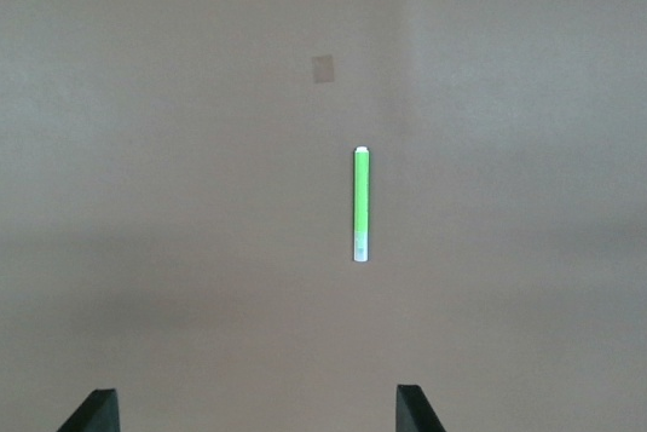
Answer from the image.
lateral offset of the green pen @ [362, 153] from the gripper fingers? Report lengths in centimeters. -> 9.3 right
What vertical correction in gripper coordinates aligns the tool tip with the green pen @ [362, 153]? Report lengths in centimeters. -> 10.3 up
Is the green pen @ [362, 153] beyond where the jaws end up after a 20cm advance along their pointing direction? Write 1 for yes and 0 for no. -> 1
